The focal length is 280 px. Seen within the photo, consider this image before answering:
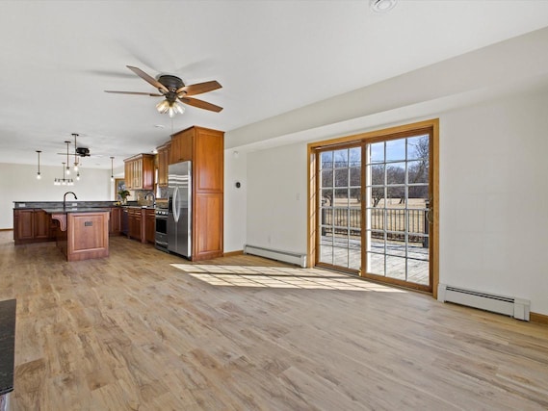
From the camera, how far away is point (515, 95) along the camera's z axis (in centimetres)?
289

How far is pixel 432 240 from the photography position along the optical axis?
3.54 meters

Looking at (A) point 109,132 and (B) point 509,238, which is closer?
(B) point 509,238

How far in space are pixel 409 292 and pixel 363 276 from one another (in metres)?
0.72

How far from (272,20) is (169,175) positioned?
14.0 ft

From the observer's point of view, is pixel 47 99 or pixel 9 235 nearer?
pixel 47 99

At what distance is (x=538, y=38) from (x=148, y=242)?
7673mm

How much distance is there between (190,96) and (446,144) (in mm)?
3109

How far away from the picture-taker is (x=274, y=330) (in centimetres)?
252

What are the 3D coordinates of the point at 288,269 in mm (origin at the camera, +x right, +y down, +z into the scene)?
(235, 1071, 4777)

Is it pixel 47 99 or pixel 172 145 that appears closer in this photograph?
pixel 47 99

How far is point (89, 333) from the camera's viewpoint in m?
2.37

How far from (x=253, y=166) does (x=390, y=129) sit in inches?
112

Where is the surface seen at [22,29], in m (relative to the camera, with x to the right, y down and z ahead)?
(-2.01, -1.41, 2.16)

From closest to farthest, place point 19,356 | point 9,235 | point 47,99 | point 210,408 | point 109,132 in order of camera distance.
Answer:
point 210,408, point 19,356, point 47,99, point 109,132, point 9,235

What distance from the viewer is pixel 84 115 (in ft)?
14.4

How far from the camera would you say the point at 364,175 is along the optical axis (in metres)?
4.24

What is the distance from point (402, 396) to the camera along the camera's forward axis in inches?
68.0

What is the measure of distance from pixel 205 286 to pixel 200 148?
271 centimetres

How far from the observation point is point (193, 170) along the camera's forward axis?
5241mm

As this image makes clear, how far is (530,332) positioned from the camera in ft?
8.50

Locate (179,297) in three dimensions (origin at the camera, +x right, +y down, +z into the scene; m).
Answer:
(-1.12, 1.09, 3.27)

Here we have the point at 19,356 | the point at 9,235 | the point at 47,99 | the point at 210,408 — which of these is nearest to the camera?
the point at 210,408
